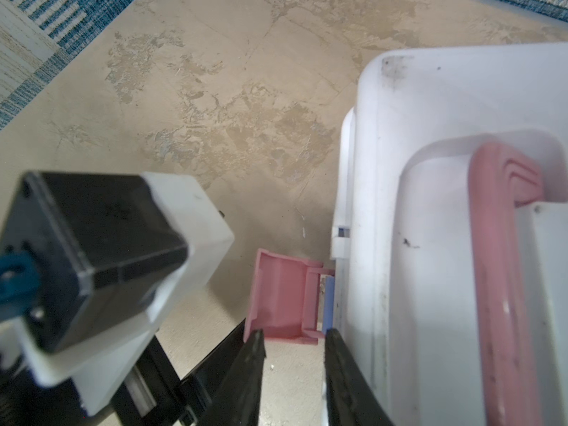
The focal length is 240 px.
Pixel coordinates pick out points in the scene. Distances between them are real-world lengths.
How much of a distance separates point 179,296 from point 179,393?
7.6cm

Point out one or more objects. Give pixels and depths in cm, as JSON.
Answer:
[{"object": "pink handle", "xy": [503, 258], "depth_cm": 6.7}, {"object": "pink latch", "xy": [282, 295], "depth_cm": 15.5}]

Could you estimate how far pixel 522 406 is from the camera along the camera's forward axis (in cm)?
6.2

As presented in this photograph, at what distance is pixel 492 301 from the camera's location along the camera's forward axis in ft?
0.218

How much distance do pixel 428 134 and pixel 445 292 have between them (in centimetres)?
6.4

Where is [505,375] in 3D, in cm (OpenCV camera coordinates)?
(6.1, 4.2, 6.4)

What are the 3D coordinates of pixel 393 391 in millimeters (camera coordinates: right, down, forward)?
(39, 59, 84)

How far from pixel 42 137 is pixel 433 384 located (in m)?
0.505

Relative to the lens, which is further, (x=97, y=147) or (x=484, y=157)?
(x=97, y=147)

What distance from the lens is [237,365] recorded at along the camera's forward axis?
0.248 ft

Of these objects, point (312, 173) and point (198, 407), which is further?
point (312, 173)

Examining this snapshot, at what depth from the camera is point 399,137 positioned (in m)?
0.106

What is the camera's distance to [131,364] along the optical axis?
90 millimetres

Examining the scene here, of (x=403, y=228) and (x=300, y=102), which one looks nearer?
(x=403, y=228)

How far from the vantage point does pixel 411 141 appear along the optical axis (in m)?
0.104

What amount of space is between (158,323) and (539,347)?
12.8 cm

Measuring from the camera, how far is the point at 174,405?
0.393 ft

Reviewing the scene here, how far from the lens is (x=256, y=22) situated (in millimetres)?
336
